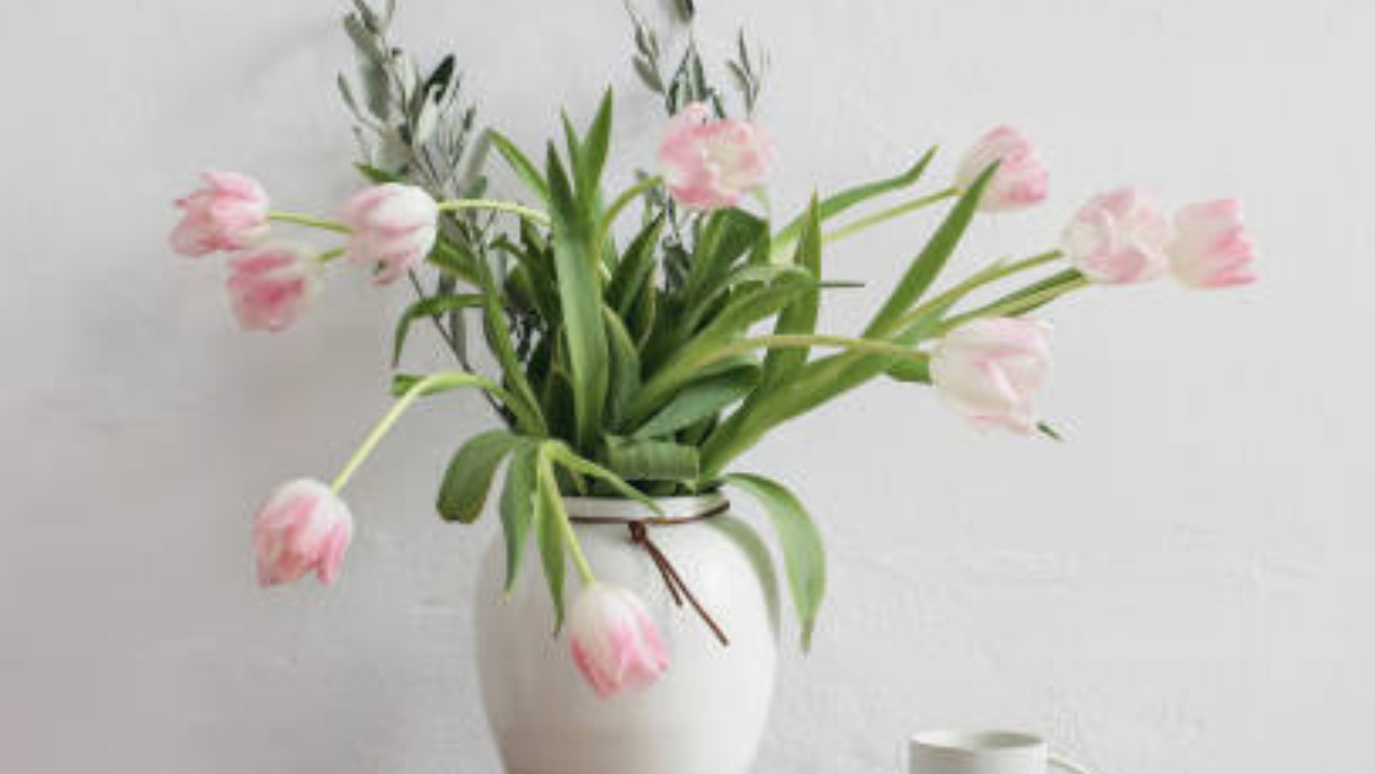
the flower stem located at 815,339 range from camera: 1.67 m
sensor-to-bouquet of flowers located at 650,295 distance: 1.72 m
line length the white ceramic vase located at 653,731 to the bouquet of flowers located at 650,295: 0.23 m
